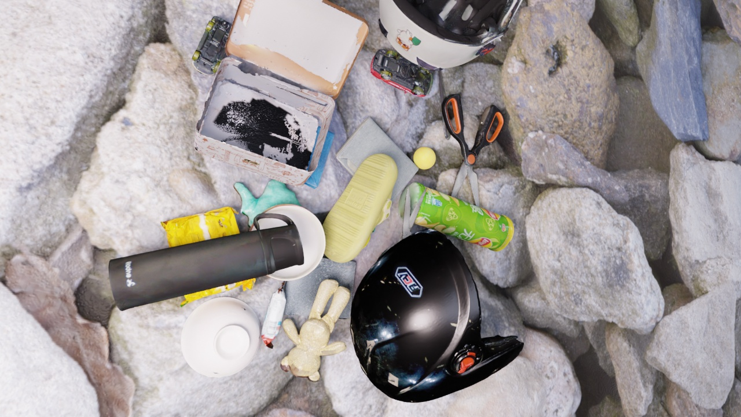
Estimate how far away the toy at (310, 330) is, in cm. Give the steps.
Edge pixels: (324, 279), (315, 381)
Actual size ≈ 15.8 cm
Apparent size = √((324 − 315)² + (381 − 279)²) = 102 px
Focal length ≈ 530 px
Depth = focal length × actual size ÷ apparent size = 530 × 15.8 ÷ 102 = 82.1 cm
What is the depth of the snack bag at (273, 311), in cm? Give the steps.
Edge pixels: (285, 282), (265, 345)
Actual size ≈ 10.0 cm
Apparent size = √((285 − 265)² + (345 − 282)²) = 66 px
Depth = focal length × actual size ÷ apparent size = 530 × 10.0 ÷ 66 = 80.3 cm
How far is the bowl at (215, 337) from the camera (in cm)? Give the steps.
Edge pixels: (220, 296), (220, 377)
Actual size ≈ 11.6 cm
Apparent size = 377 − 296 = 81 px
Depth = focal length × actual size ÷ apparent size = 530 × 11.6 ÷ 81 = 75.9 cm
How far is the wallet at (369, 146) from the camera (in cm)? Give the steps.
Edge pixels: (349, 137), (406, 186)
Actual size ≈ 13.0 cm
Apparent size = √((406 − 349)² + (186 − 137)²) = 75 px
Depth = focal length × actual size ÷ apparent size = 530 × 13.0 ÷ 75 = 91.9 cm
